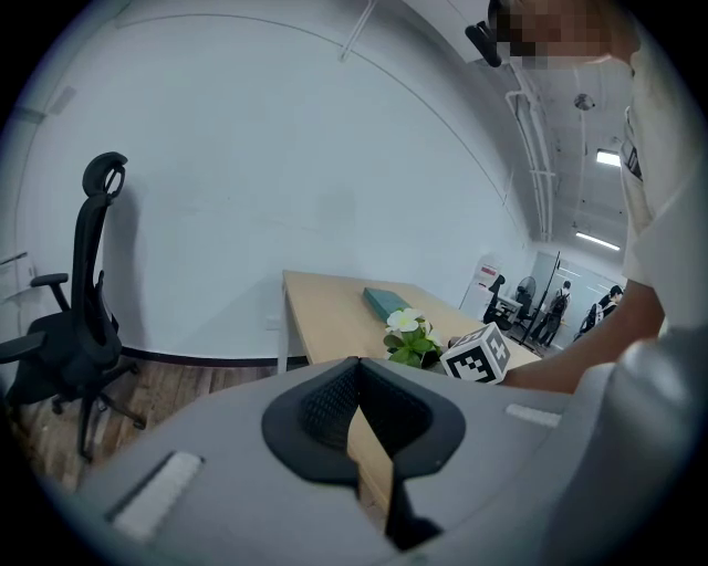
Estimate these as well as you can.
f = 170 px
viewer distance to the spot at (x=497, y=199): 1638 millimetres
distance between the spot at (x=490, y=163) and the spot at (x=370, y=180): 1697 millimetres
the spot at (x=490, y=163) to the spot at (x=358, y=143) depth separation: 588 millimetres
